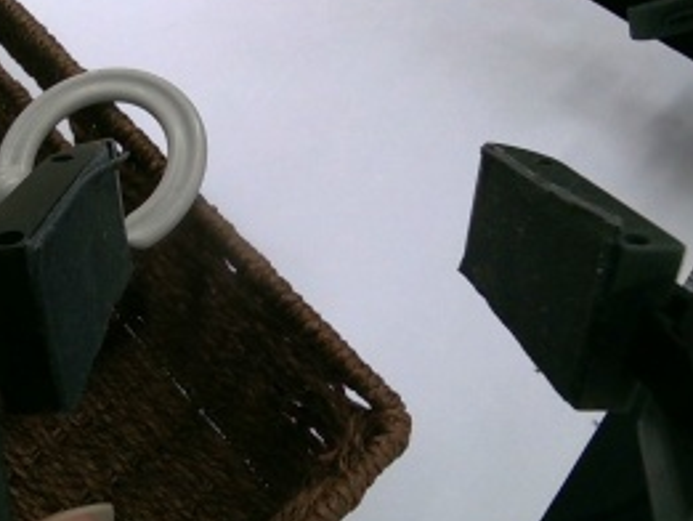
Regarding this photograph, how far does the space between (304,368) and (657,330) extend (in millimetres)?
104

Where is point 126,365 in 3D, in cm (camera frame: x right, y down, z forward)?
(-9.8, 4.7, 24.8)

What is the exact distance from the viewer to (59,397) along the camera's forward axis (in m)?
0.080

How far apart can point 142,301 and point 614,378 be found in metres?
0.193

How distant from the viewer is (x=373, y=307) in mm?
311

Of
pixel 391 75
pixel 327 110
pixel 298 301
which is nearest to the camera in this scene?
pixel 298 301

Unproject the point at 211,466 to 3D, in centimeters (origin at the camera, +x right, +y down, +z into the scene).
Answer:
(-5.7, 8.6, 23.8)

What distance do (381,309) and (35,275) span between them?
0.247 m

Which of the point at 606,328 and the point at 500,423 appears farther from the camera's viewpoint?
the point at 500,423

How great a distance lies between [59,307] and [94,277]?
0.015m

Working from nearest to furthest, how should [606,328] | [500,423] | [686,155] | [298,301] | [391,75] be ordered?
1. [606,328]
2. [298,301]
3. [500,423]
4. [391,75]
5. [686,155]

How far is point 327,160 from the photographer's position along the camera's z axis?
1.178 feet

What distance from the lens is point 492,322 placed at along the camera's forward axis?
0.331 meters

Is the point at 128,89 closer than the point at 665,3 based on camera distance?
Yes

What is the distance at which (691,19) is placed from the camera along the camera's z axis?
0.390 metres

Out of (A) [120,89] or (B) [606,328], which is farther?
(A) [120,89]

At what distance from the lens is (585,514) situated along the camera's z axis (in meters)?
0.288

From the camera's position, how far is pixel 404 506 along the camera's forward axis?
260 mm

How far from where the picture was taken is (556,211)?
0.306 ft

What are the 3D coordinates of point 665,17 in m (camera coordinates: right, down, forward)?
(0.200, -0.155, 0.389)

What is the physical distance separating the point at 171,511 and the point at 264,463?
0.041m

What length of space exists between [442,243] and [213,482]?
189mm

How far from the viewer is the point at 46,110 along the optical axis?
0.545 feet
